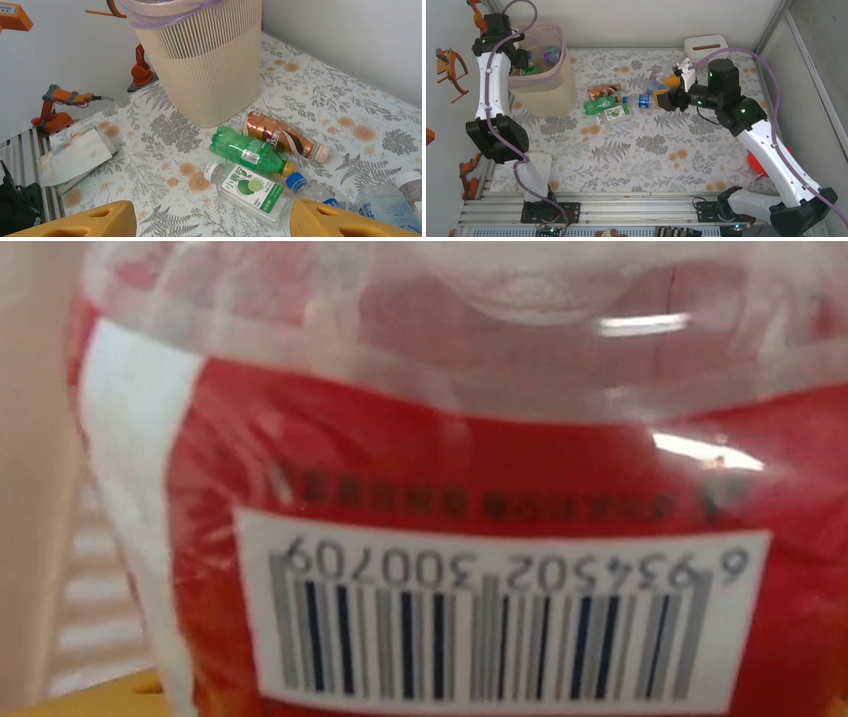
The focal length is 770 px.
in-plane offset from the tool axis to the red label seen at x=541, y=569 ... Right: 0.1 cm, then up: 4.1 cm
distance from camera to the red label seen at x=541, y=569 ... 4.8 cm
